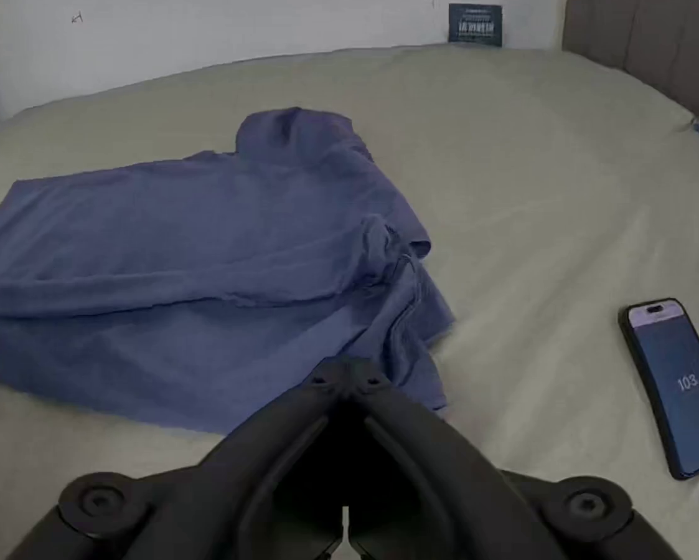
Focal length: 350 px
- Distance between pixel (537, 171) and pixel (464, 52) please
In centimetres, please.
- 60.3 cm
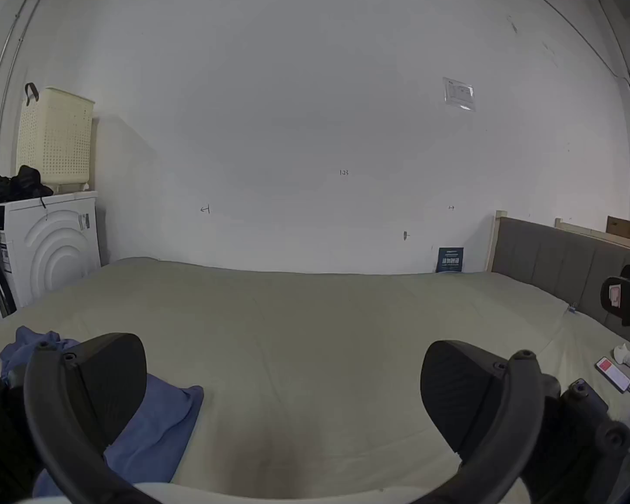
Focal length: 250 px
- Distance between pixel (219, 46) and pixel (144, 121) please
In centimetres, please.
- 54.8 cm
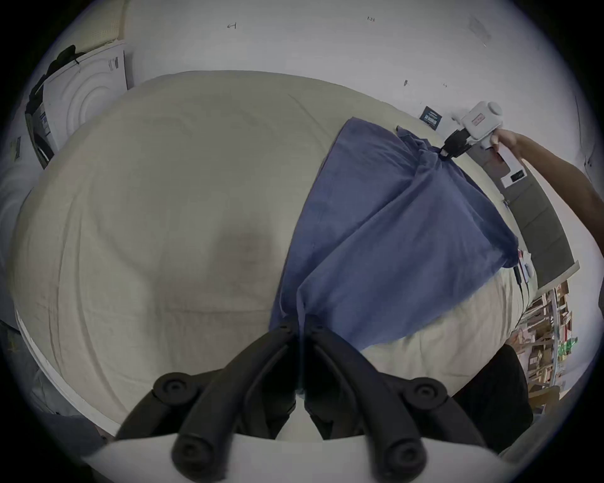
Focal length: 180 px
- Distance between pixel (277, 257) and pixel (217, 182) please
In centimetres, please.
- 10.3 cm
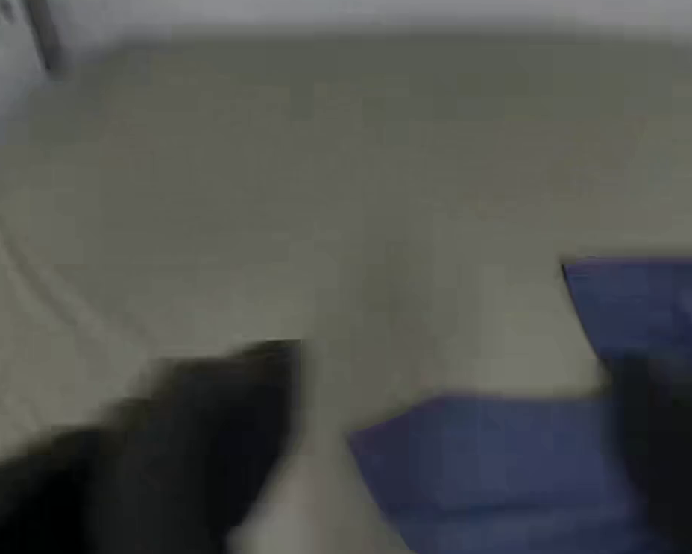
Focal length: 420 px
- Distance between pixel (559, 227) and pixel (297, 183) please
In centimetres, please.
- 28.8 cm
